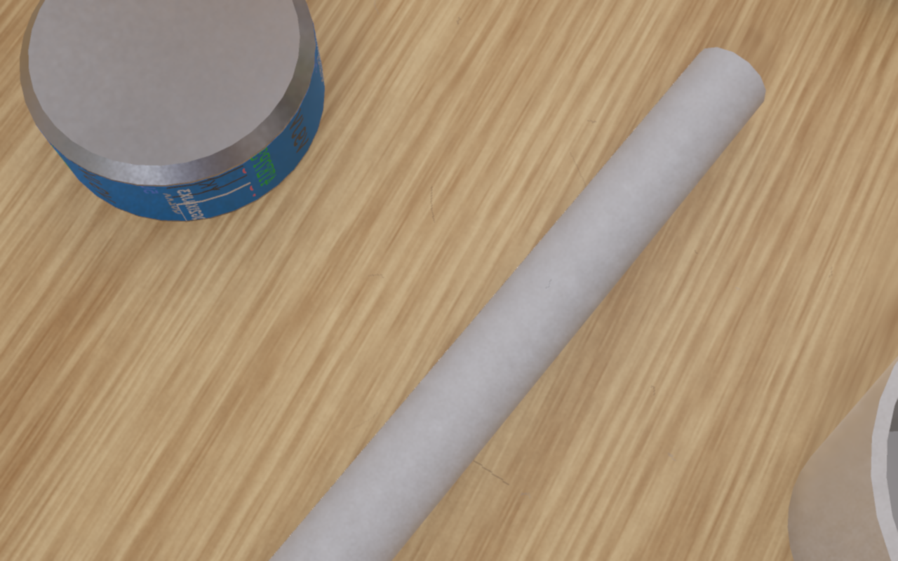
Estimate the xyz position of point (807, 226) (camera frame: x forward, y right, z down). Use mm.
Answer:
(319, 110, -17)

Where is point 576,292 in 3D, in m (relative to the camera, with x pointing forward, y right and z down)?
(0.286, 0.035, 0.003)

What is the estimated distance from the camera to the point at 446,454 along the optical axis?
0.271 meters

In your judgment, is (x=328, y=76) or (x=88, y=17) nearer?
(x=88, y=17)

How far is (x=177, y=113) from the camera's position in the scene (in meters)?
0.289

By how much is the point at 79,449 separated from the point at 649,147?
18.4 cm

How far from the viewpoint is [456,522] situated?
0.289m

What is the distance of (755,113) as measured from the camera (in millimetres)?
331

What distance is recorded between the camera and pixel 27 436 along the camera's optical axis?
0.295m

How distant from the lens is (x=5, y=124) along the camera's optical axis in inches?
12.85

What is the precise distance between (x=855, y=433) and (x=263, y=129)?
0.562ft

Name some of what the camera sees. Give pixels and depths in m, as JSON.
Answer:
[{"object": "can", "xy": [175, 98], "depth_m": 0.291}]

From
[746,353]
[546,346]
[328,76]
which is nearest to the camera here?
[546,346]

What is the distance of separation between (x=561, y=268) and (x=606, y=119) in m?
0.067

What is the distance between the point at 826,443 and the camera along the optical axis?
26.2cm

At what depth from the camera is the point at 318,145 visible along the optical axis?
32.5cm

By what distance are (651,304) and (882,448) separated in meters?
0.112

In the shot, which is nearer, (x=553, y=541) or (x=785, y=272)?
(x=553, y=541)
